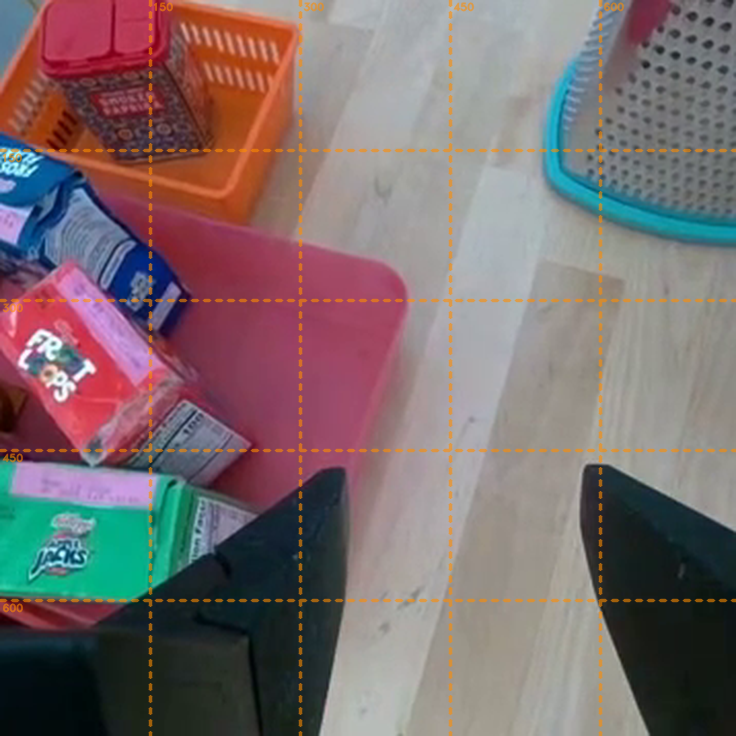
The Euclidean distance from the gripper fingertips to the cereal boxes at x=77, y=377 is 176 mm.
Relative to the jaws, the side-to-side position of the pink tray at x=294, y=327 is 69 mm left.
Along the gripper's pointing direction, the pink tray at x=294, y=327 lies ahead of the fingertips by 254 mm.
